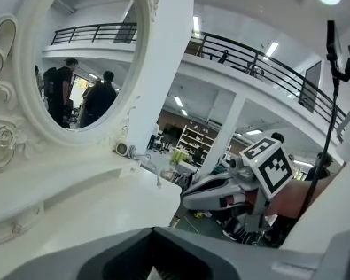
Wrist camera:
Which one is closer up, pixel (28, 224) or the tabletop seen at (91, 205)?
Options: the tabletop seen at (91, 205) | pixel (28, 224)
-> pixel (28, 224)
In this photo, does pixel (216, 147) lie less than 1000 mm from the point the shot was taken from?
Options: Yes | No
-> No
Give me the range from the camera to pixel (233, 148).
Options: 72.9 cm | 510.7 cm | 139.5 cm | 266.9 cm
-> 510.7 cm
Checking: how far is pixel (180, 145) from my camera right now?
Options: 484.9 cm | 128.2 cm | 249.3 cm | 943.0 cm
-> 484.9 cm
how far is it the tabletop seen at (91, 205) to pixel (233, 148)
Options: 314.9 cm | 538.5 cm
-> 538.5 cm
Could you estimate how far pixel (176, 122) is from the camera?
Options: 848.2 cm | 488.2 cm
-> 488.2 cm
